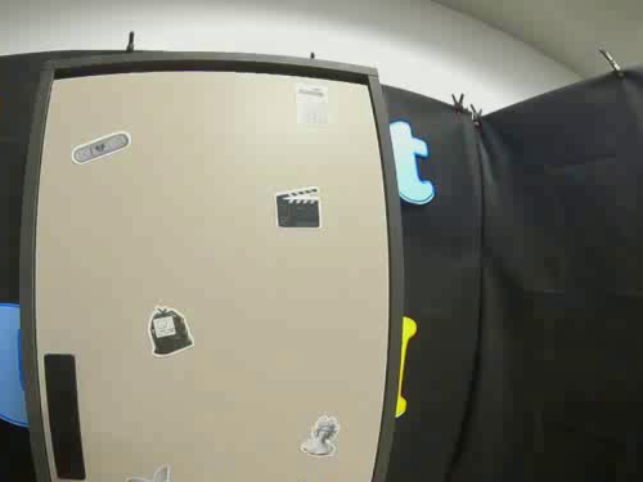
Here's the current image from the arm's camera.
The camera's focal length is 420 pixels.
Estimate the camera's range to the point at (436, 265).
Around 115.4 cm.
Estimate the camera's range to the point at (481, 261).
Around 121.9 cm.
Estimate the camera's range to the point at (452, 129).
Around 126.0 cm.
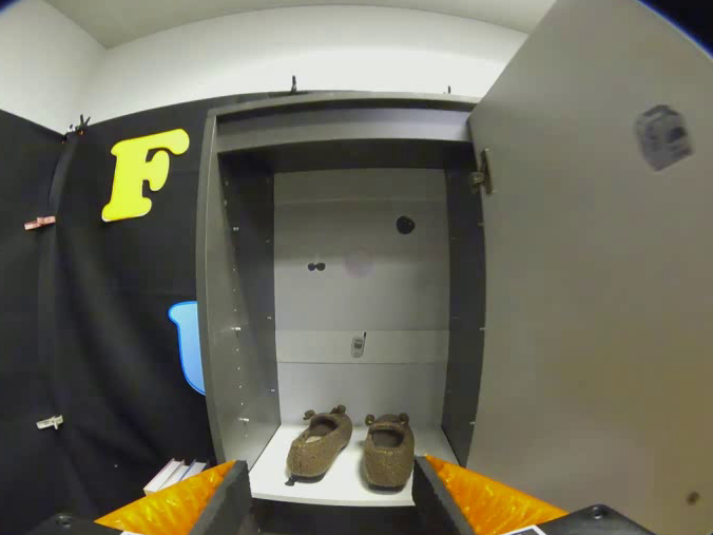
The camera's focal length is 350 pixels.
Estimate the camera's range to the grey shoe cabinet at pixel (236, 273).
Around 50.9 cm.
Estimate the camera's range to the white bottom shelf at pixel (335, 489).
Around 40.6 cm.
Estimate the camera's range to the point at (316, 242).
Around 70.1 cm.
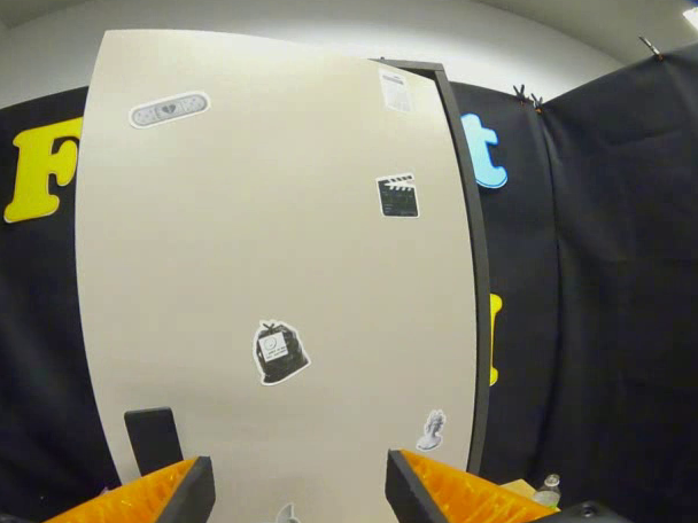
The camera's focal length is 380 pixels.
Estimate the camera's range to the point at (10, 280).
Around 63.5 cm.
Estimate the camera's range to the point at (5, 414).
Around 57.3 cm.
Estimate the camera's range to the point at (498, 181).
Around 103.0 cm.
